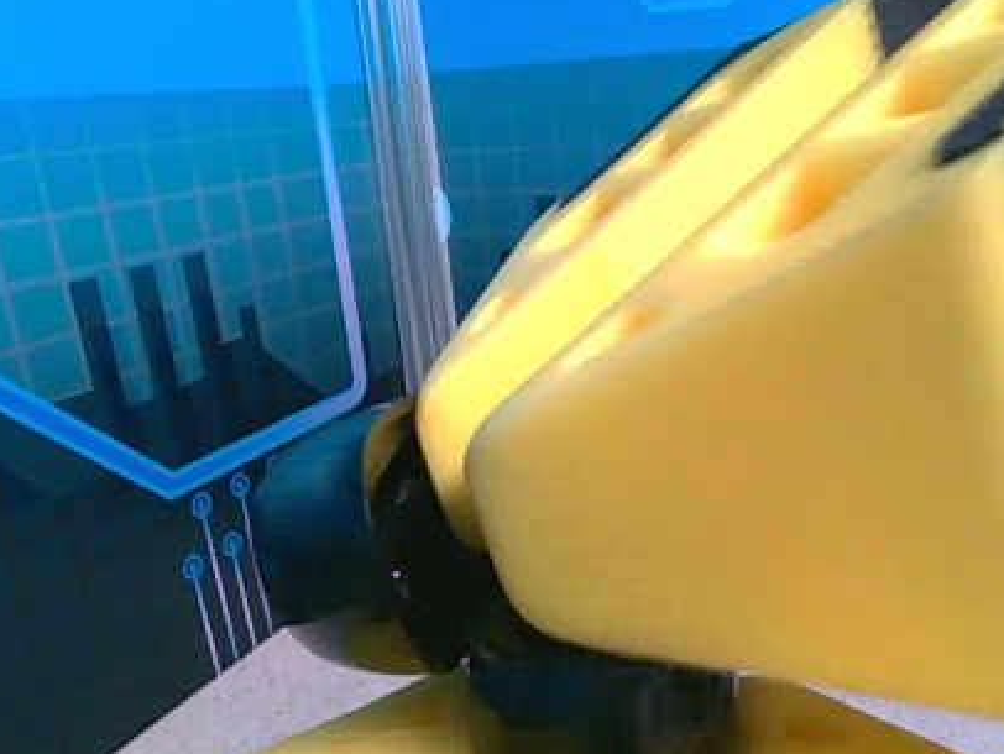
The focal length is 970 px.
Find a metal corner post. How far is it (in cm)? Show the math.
Pixel: (396, 72)
Edges: (367, 89), (429, 82)
Size in pixels = sqrt((429 - 367)^2 + (89 - 82)^2) = 62 px
True size: about 5.1 cm
Distance from the camera = focal length * true size / size in pixels = 970 * 5.1 / 62 = 79.8 cm
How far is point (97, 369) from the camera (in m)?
0.591
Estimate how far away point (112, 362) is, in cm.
60.0
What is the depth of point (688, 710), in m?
0.064
